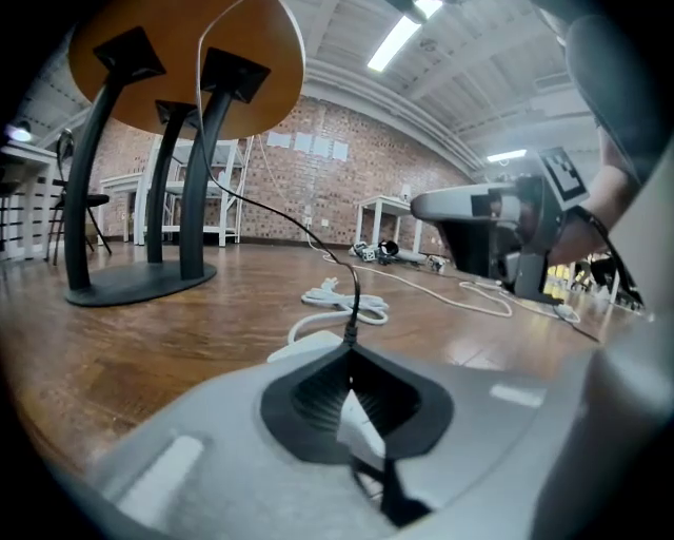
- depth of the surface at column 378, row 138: 2.00 meters
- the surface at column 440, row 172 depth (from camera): 2.58 meters
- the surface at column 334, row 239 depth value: 2.12 meters
